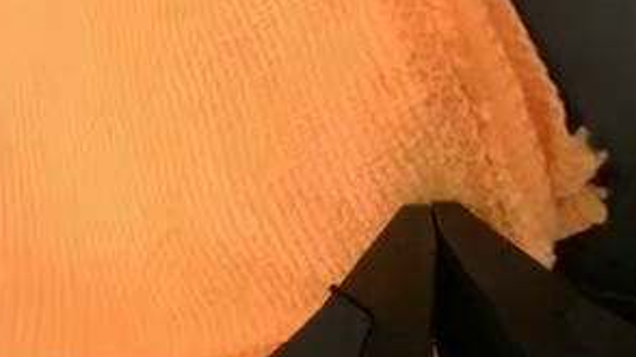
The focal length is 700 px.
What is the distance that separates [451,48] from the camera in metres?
0.106

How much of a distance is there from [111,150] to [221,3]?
3.7 centimetres

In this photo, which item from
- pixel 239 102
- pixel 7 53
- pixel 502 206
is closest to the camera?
pixel 502 206

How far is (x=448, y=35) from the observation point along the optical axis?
0.347 feet

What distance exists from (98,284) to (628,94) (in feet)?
0.336

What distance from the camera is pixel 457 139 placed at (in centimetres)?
10.4

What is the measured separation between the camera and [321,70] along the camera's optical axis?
0.116m

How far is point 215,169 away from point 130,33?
36 mm

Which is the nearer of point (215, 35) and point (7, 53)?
point (215, 35)

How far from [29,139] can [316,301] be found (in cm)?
7.7

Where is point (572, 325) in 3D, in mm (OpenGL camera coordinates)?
(24, -14, -66)

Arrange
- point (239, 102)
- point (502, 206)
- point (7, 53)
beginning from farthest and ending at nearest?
point (7, 53) > point (239, 102) > point (502, 206)

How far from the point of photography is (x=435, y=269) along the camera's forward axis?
84 mm

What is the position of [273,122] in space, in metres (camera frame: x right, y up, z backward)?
(-0.007, 0.010, -0.121)

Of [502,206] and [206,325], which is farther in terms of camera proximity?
[206,325]

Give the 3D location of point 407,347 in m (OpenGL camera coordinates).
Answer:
(0.008, -0.015, -0.063)

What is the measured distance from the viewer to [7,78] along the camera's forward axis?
0.158 m

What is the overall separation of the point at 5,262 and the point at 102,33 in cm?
5.2

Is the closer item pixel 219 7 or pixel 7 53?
pixel 219 7

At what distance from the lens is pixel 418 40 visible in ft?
0.350

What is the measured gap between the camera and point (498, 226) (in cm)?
10.3

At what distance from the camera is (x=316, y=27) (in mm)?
117

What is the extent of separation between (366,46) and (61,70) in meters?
0.073
